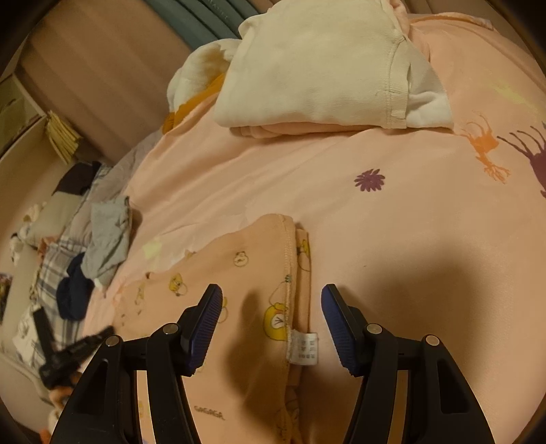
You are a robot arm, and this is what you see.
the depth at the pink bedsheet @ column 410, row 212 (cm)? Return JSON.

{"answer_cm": 11.9}

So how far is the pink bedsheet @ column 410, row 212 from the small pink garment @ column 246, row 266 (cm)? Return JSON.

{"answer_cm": 12.5}

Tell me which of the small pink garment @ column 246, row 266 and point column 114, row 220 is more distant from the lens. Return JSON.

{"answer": "point column 114, row 220"}

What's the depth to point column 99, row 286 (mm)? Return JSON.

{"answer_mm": 418}

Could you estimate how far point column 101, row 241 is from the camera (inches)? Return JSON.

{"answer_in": 18.0}

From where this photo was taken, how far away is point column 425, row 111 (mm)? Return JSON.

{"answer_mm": 125}

